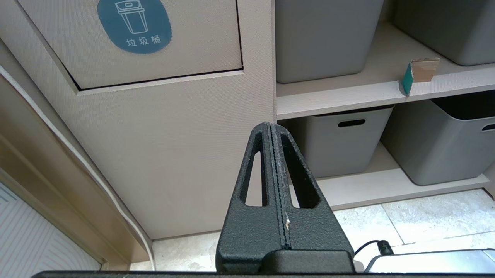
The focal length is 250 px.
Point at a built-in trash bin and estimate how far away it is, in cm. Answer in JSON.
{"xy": [186, 39], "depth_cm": 40.6}
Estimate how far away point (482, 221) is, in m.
0.775
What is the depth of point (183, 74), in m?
0.453
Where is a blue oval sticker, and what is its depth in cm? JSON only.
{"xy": [134, 25], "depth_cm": 38.0}
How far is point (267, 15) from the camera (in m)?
0.386
